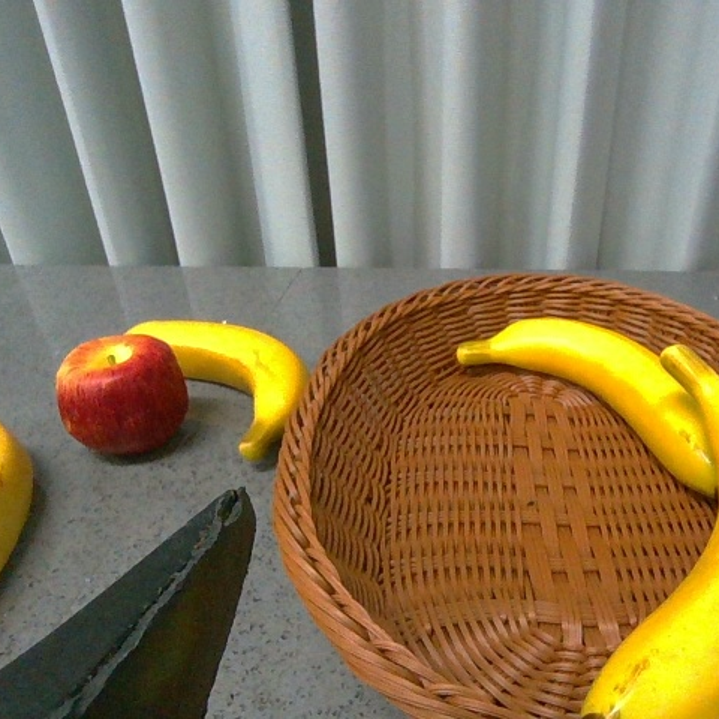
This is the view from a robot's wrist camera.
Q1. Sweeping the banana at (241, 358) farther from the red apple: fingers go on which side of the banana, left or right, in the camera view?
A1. Left

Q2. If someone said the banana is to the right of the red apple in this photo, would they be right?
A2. Yes

